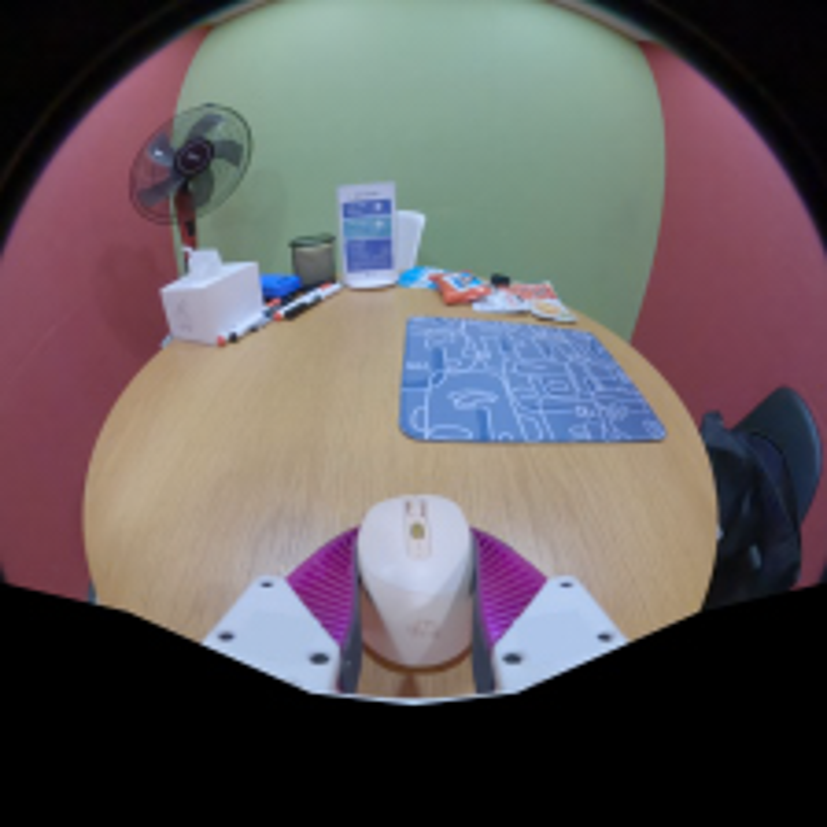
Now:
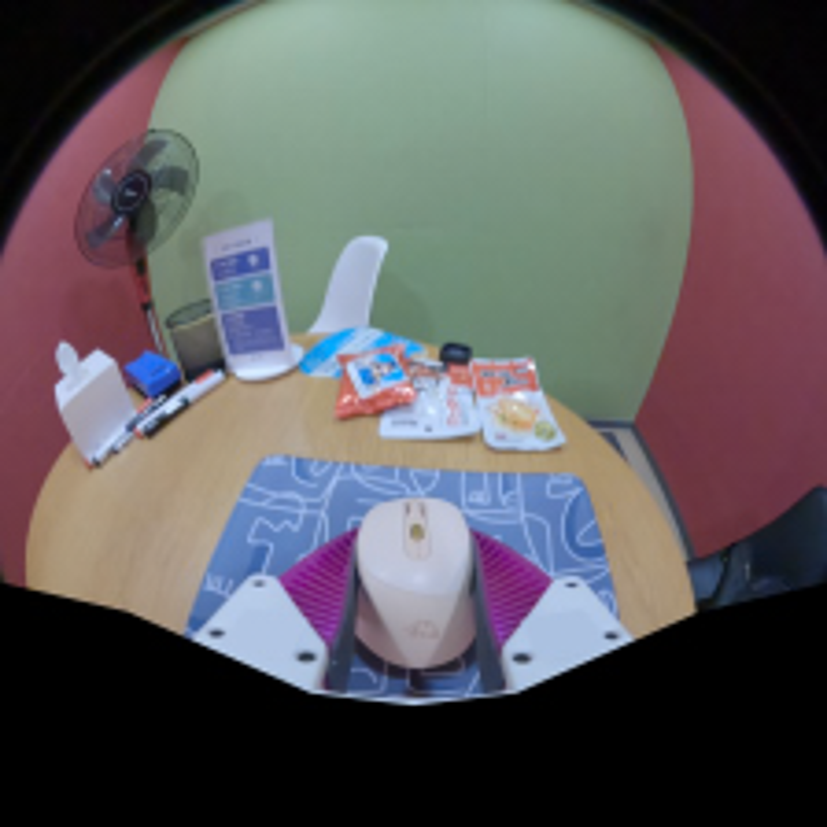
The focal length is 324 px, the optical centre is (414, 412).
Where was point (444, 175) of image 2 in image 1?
[458, 164]
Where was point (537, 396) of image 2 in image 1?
[556, 301]
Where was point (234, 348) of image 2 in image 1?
[351, 267]
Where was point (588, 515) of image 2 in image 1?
[600, 346]
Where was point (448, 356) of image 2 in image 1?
[496, 280]
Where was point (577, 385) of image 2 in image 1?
hidden
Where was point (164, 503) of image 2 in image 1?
[338, 343]
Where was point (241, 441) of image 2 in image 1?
[384, 313]
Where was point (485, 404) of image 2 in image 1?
[527, 302]
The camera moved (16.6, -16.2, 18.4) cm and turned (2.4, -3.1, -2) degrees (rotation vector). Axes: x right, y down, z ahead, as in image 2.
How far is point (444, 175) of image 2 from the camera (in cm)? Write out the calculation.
Match in image 1: (458, 164)
Lens distortion: too large to triangulate
Estimated depth: about 84.3 cm
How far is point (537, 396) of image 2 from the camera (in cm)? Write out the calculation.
Match in image 1: (556, 301)
Lens distortion: too large to triangulate
Estimated depth: about 36.6 cm
